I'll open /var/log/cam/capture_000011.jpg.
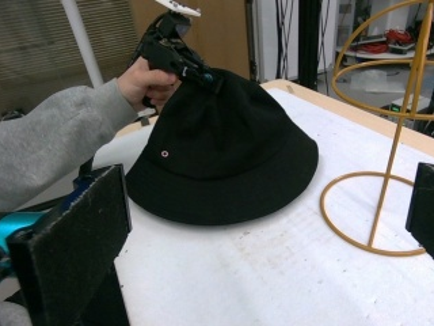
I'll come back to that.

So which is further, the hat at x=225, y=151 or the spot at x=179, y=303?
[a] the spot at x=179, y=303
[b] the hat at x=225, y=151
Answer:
[b] the hat at x=225, y=151
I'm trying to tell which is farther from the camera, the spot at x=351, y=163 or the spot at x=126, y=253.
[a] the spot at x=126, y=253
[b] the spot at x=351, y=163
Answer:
[b] the spot at x=351, y=163
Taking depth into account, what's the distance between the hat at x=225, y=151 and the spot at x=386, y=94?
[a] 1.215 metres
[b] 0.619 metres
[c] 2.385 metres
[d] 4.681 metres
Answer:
[c] 2.385 metres
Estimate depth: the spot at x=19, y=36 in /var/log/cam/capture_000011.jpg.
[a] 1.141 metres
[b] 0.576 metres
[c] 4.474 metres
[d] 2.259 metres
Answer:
[d] 2.259 metres
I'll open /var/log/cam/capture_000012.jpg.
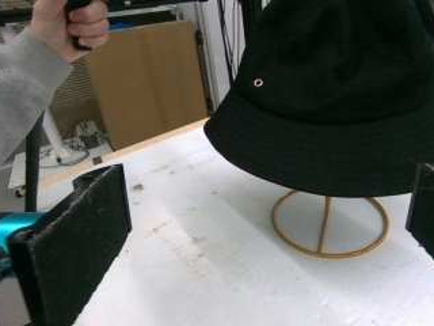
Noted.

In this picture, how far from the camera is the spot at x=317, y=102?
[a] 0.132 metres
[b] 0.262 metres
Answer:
[b] 0.262 metres
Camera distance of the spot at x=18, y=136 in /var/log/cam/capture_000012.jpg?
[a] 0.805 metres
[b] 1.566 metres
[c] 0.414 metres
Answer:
[c] 0.414 metres
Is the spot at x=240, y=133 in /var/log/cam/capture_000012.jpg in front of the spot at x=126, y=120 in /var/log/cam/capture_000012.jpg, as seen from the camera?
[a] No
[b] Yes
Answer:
[b] Yes
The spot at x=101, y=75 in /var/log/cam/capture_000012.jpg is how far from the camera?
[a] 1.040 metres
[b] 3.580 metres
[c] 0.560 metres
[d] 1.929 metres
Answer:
[d] 1.929 metres
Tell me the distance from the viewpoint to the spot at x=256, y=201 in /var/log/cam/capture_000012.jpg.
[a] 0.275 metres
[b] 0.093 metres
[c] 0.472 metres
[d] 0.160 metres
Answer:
[c] 0.472 metres
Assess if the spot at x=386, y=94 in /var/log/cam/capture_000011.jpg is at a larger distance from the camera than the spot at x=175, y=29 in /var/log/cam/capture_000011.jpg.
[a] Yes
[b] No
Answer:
[a] Yes
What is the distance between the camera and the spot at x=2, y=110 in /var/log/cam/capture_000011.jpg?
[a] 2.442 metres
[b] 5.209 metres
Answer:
[a] 2.442 metres
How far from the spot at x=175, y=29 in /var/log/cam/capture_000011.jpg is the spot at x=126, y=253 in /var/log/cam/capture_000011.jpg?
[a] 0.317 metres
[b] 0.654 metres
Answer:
[a] 0.317 metres
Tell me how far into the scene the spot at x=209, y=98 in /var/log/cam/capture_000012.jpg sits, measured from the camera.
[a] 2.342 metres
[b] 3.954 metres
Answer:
[a] 2.342 metres
